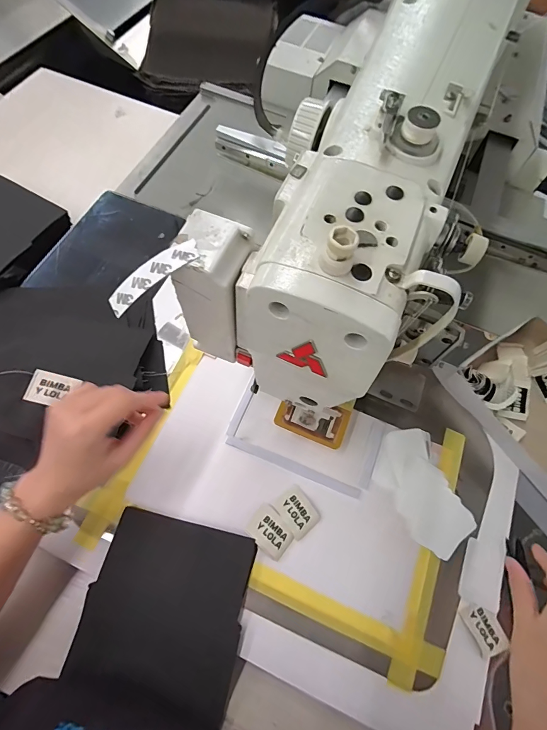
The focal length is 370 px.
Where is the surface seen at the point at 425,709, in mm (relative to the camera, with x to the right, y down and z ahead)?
(141, 319, 341)

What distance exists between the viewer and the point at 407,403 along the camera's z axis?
428 millimetres

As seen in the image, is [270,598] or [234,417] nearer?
[270,598]

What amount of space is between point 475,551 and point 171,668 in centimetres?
33.6

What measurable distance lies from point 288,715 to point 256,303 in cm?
39.0

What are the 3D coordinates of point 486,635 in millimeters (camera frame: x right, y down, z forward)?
(212, 269, 366)

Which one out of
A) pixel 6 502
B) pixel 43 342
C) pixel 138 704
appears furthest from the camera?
pixel 43 342

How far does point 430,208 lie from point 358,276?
82 mm

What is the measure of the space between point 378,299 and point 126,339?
34.4cm

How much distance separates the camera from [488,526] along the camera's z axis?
16.15 inches

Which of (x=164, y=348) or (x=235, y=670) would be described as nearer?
(x=235, y=670)

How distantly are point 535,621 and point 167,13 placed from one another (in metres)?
1.127

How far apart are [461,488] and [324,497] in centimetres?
16.4

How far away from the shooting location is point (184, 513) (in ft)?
1.304

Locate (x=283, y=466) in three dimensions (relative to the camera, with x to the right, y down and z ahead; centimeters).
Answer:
(1.2, 11.6, 42.3)

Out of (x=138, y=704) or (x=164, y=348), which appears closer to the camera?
(x=138, y=704)

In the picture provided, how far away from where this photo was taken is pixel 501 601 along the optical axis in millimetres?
381

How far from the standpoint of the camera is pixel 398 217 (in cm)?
23.9

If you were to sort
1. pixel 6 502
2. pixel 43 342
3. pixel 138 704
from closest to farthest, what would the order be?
pixel 6 502
pixel 138 704
pixel 43 342

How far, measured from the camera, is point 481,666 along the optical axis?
1.169 feet

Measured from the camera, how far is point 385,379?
443 millimetres

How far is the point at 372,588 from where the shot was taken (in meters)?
0.382

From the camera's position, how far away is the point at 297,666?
356 mm
